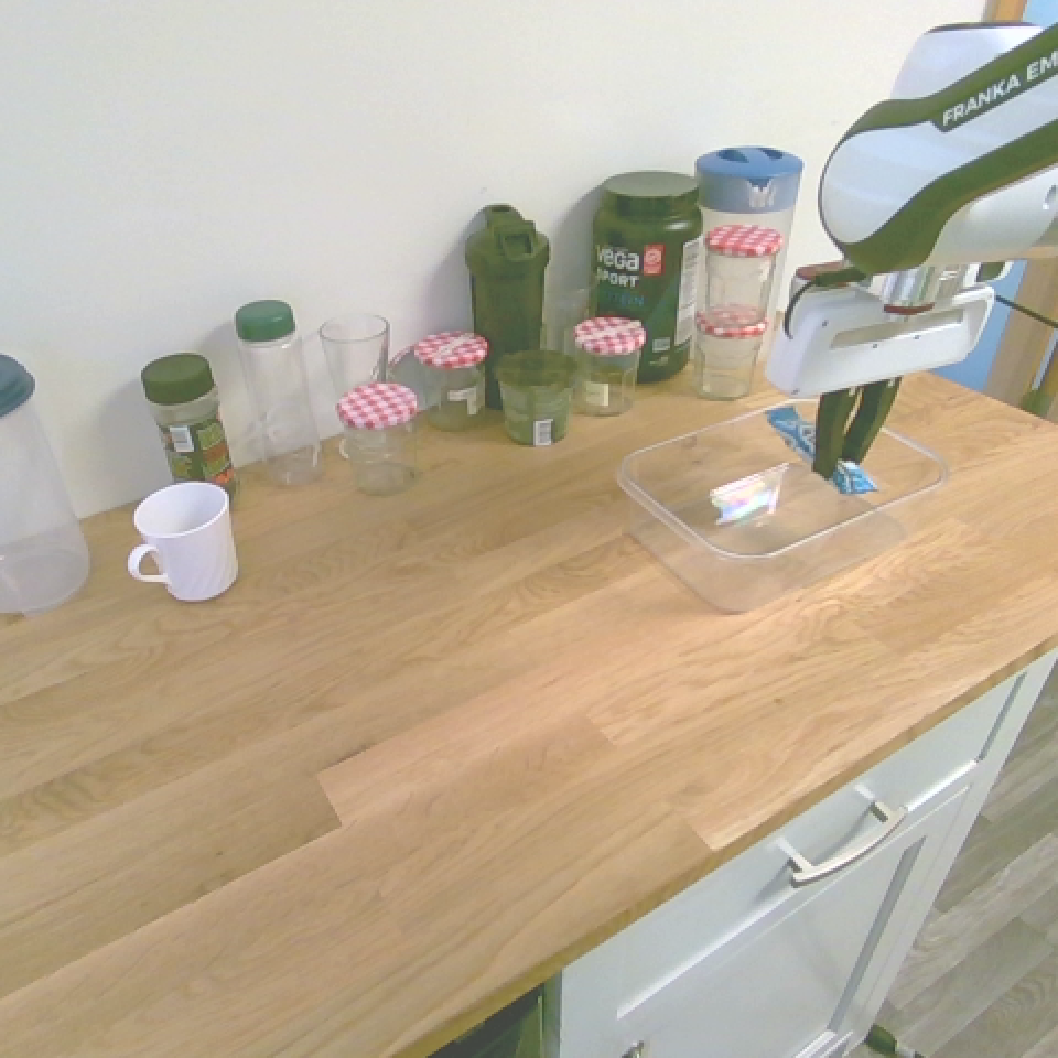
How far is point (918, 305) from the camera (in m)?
0.655
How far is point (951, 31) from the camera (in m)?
0.555
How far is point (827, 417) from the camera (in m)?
0.736
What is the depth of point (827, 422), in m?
0.738
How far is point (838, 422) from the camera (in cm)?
72.5
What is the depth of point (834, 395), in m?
0.716
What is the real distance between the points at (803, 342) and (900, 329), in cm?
9.9
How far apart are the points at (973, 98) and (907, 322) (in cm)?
26.0
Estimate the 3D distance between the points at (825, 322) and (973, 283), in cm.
12.3
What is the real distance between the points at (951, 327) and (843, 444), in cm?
12.1
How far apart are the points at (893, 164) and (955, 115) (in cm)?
4.0
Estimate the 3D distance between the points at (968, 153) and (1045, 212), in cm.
9.7
